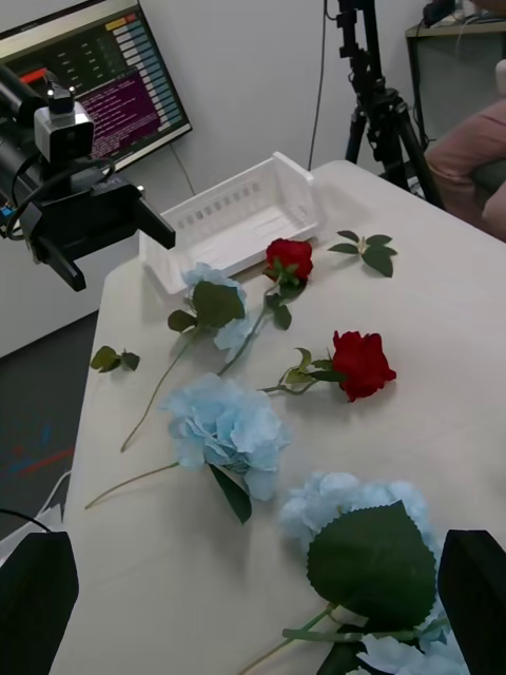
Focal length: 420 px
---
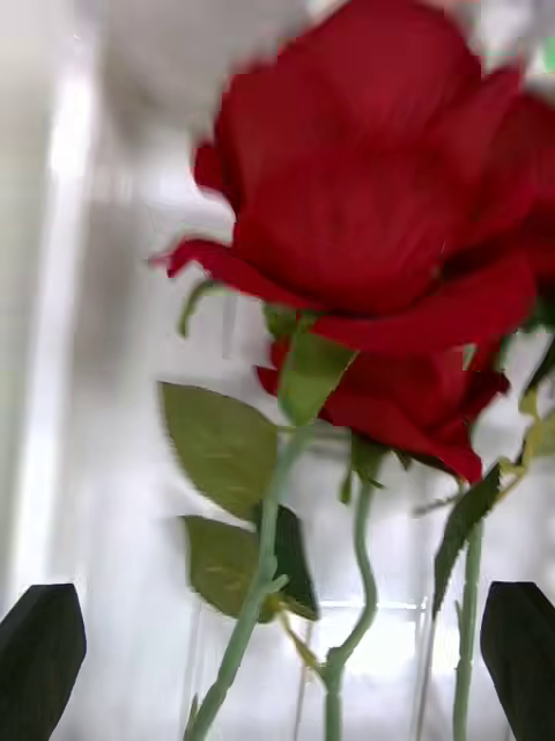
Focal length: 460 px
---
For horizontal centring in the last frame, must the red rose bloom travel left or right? left
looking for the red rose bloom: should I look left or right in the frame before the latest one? right
